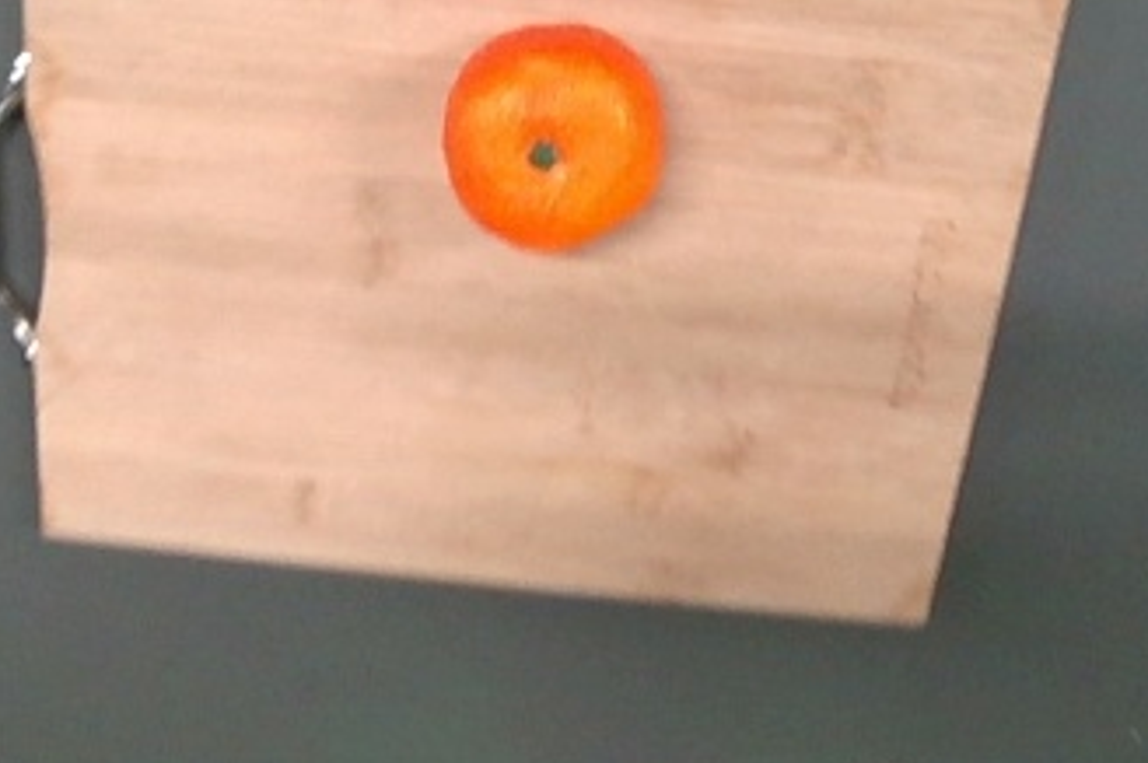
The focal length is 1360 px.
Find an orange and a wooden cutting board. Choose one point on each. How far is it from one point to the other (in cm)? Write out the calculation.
Orange: at (558, 138), depth ≈ 39.0 cm
Wooden cutting board: at (526, 386), depth ≈ 47.5 cm
Difference in the image plane ≈ 7.4 cm
Depth difference = 47.5 − 39.0 = 8.5 cm
Total distance = √(difference in the image plane² + depth difference²) = √(7.4² + 8.5²) = 11.3 cm
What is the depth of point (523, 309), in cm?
46.5
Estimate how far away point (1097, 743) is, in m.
0.533
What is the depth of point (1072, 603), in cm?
51.2
